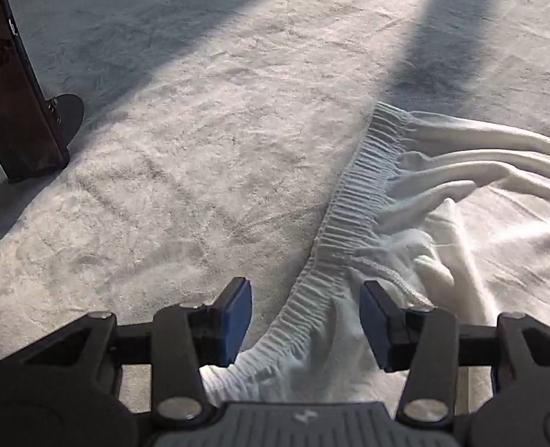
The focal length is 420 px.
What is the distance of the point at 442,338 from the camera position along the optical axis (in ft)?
0.264

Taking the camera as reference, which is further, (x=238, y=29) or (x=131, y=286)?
(x=238, y=29)

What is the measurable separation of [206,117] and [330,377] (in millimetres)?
214

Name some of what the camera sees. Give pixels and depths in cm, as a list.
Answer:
- black phone (4,88): 28.0 cm
- grey bedspread (244,9): 39.3 cm
- ribbed elastic waistband (357,184): 25.2 cm

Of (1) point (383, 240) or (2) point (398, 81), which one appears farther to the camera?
(2) point (398, 81)

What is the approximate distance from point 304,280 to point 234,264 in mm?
44

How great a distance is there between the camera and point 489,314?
18.1 centimetres

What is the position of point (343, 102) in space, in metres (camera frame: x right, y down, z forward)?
(0.050, -0.088, 0.293)

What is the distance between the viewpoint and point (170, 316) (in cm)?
9.5

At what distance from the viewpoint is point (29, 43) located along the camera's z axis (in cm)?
49.2

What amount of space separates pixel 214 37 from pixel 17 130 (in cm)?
20.3

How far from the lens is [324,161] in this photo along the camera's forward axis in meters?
0.268

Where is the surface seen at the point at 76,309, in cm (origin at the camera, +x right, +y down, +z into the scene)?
(-12.9, 5.8, 24.8)

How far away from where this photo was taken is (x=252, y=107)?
31.1 centimetres

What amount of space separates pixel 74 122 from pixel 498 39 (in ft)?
1.278

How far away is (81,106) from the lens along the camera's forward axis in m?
0.364

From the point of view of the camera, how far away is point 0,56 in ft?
0.860

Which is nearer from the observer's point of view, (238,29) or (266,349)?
(266,349)
